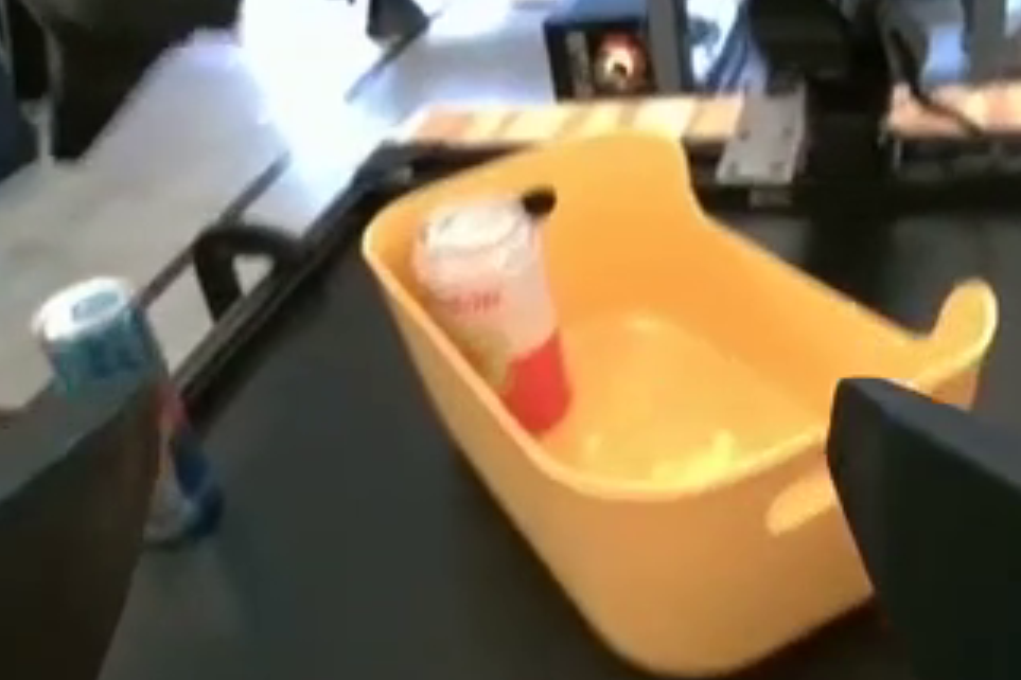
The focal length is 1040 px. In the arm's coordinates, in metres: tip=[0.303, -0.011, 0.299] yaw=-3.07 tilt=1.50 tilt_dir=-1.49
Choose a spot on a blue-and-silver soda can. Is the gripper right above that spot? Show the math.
Blue-and-silver soda can: pixel (90, 322)
Spot straight below the gripper: below the image
Offset right in the image ≈ -0.199 m
Offset up in the image ≈ 0.358 m
Image right, in the arm's axes = (cos(yaw), sin(yaw)) = (cos(-3.07), sin(-3.07)) = (-0.997, -0.072)
Image up, in the arm's axes = (-sin(yaw), cos(yaw)) = (0.072, -0.997)
Move = offset right × image right + offset up × image up = -0.199 × (-0.997, -0.072) + 0.358 × (0.072, -0.997) = (0.224, -0.343) m
Goal = tip + move = (0.303, -0.011) + (0.224, -0.343) = (0.527, -0.354) m
Distance to move = √(0.224² + (-0.343)²) = 0.410 m
Lined up (within 0.02 m)? 0.410 ≥ 0.02, so no
